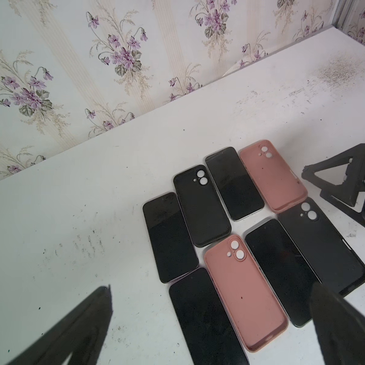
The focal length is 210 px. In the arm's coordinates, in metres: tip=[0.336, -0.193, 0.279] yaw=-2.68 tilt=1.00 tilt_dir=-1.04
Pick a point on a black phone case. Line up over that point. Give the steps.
Black phone case: at (323, 243)
Where the gripper would land: (229, 306)
Gap right in the image ≈ 0.165 m
Gap up in the image ≈ 0.083 m
Image right, in the arm's axes = (cos(yaw), sin(yaw)) = (cos(-2.68), sin(-2.68)) = (-0.895, -0.445)
Image up, in the arm's axes = (-sin(yaw), cos(yaw)) = (0.445, -0.895)
Move = gap right × image right + gap up × image up = 0.165 × (-0.895, -0.445) + 0.083 × (0.445, -0.895) = (-0.111, -0.148) m
Target = tip + move = (0.336, -0.193) + (-0.111, -0.148) = (0.225, -0.341) m
Distance to move = √((-0.111)² + (-0.148)²) = 0.185 m
Lined up before the move (within 0.02 m)? 0.185 ≥ 0.02, so no
